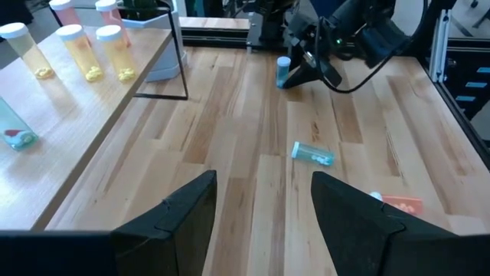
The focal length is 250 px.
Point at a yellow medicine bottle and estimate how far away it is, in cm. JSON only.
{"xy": [70, 33], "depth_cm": 27.3}
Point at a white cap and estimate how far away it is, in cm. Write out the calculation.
Pixel: (108, 33)
Endpoints: (97, 35), (120, 31)
Span in the image = sqrt((120 - 97)^2 + (35 - 31)^2) = 23 px
Real span: about 2.5 cm
Distance from the camera = focal length * real span / span in the image = 250 * 2.5 / 23 = 27.2 cm
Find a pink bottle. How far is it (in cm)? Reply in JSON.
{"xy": [112, 15], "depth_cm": 33.6}
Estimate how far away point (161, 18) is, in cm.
46.2
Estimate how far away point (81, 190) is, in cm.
37.3
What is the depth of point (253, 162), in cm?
40.5
